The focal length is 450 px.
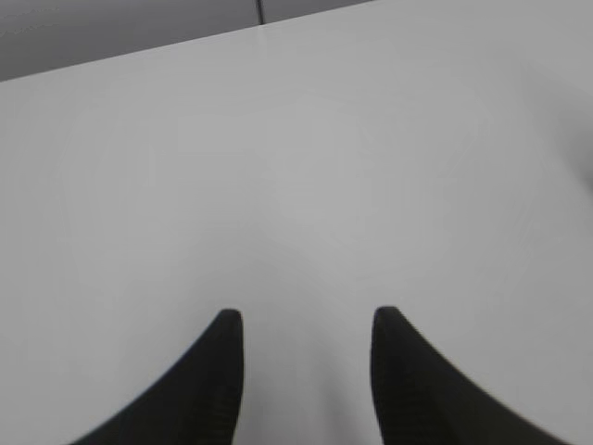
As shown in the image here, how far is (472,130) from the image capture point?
1.210ft

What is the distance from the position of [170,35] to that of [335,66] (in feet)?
0.767

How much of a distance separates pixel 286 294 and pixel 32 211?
0.216 m

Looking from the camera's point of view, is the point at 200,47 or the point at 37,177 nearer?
the point at 37,177

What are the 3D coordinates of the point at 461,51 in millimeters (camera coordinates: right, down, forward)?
(158, -149, 439)

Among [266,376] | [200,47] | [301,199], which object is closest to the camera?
[266,376]

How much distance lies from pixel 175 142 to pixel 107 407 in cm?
21.7

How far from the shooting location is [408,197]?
1.084 feet

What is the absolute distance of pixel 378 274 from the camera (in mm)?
292

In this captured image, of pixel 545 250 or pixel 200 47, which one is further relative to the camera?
pixel 200 47

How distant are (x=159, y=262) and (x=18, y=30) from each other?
38.6 centimetres

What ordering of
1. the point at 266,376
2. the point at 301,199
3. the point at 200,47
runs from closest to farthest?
1. the point at 266,376
2. the point at 301,199
3. the point at 200,47

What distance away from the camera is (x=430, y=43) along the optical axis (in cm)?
45.2

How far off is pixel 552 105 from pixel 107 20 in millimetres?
475

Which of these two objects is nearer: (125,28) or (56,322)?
(56,322)

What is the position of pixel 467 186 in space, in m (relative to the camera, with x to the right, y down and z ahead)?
(0.124, -0.015, 0.331)

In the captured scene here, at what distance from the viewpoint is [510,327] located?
0.262 m

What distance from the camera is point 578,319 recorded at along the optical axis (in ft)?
0.857

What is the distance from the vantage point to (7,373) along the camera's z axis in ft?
0.904

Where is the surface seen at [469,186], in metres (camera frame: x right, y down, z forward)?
(0.125, -0.015, 0.331)

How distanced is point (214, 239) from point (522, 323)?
20.1 centimetres

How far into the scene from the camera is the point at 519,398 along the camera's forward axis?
9.35 inches

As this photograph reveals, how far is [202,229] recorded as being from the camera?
0.330 meters
